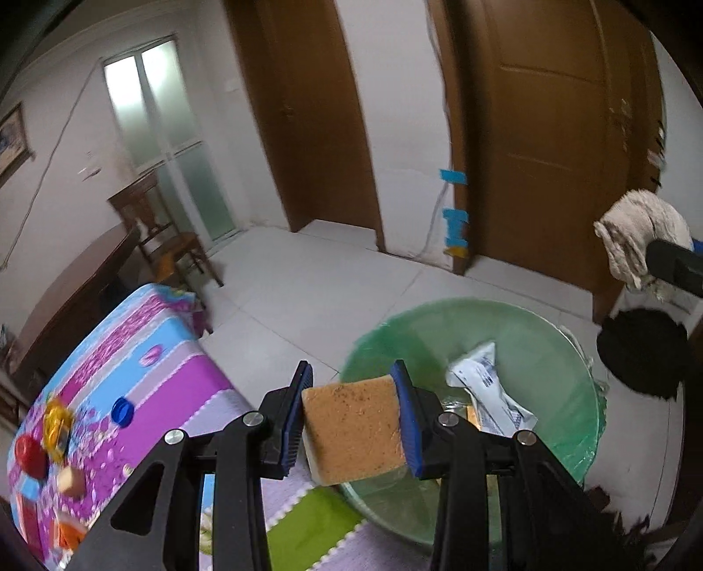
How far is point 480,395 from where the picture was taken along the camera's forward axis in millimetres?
267

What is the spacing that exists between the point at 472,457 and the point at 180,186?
7.702 feet

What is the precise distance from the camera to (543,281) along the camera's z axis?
3.639 feet

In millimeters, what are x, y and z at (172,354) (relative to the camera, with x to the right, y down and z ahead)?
(-221, 70, 277)

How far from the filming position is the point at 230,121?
1567 mm

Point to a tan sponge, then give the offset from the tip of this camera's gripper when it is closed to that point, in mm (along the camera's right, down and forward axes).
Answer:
(354, 428), offset (1, 12, -42)

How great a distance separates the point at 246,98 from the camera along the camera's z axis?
4.315 feet

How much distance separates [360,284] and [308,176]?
37.98 inches

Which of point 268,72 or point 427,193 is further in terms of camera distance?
point 268,72

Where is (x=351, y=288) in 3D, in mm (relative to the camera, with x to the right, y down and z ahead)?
(4, -45, 1368)

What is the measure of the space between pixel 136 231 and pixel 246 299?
2.456ft

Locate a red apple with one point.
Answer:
(30, 450)

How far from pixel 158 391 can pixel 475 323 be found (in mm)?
363

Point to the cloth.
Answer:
(633, 237)

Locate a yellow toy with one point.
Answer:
[57, 424]

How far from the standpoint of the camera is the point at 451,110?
0.78 metres

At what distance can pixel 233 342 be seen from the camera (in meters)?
1.25

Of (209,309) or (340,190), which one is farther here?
(340,190)

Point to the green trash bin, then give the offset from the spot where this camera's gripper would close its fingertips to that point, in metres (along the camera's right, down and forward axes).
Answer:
[571,378], offset (0.212, 0.043, 0.055)

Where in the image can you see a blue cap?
(123,412)

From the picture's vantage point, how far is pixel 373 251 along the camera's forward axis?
1567 millimetres

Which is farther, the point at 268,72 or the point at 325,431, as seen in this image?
the point at 268,72

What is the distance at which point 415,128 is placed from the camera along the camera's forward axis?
3.048 ft
